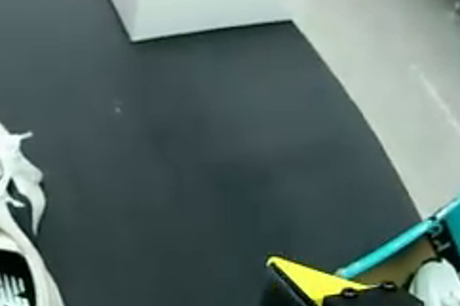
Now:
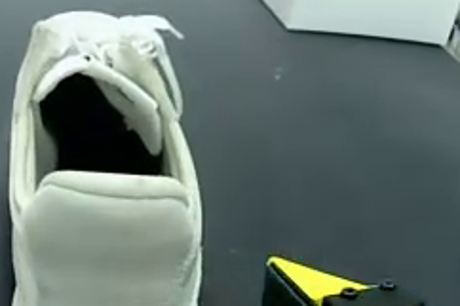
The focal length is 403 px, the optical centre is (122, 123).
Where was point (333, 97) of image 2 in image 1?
[166, 121]
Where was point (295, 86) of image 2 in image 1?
[134, 115]
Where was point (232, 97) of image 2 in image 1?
[82, 141]
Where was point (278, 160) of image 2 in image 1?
[116, 198]
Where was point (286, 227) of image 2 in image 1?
[120, 253]
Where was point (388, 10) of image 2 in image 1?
[231, 5]
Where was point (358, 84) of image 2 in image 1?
[191, 99]
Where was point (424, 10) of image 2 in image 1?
out of view
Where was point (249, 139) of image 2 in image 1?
[95, 183]
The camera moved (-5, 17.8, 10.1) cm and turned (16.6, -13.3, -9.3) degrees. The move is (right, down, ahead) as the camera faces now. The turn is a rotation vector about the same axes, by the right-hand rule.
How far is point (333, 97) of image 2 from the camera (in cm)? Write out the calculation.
Same point in image 1: (166, 121)
Lens distortion: too large to triangulate
Estimated depth ≈ 34.7 cm
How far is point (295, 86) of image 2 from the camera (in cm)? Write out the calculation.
Same point in image 1: (134, 115)
Lens distortion: too large to triangulate
Estimated depth ≈ 36.1 cm
